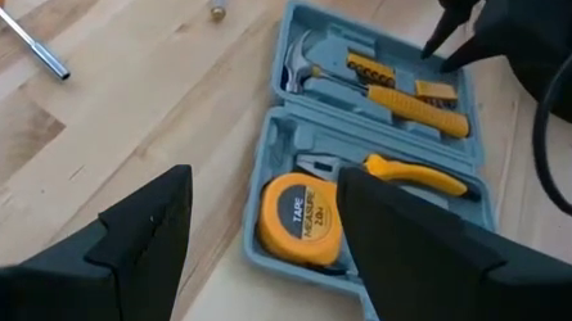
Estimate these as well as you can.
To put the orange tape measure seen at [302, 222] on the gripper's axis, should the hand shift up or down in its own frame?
Go down.
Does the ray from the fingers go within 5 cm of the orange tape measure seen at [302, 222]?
No
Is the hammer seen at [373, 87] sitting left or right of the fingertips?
Right for the hammer seen at [373, 87].
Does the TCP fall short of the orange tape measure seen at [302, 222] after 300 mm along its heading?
No
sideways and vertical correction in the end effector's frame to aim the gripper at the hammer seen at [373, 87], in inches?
It's 4.4 in to the right and 2.0 in down in the gripper's frame.
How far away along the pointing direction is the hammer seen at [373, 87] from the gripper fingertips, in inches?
It's 10.2 in.
